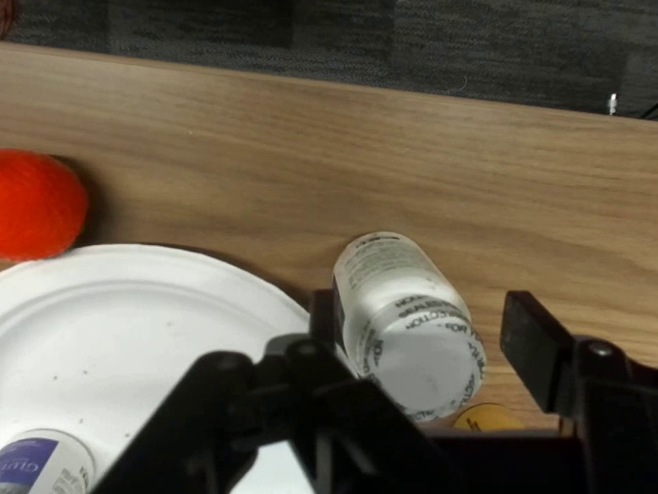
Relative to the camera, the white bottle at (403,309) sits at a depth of 15.7 cm.
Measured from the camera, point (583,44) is 128.2 cm away.
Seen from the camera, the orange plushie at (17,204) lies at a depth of 17.8 cm.
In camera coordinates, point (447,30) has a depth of 126.7 cm.
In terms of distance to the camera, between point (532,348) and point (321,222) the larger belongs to point (321,222).
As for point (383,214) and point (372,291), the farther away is point (383,214).
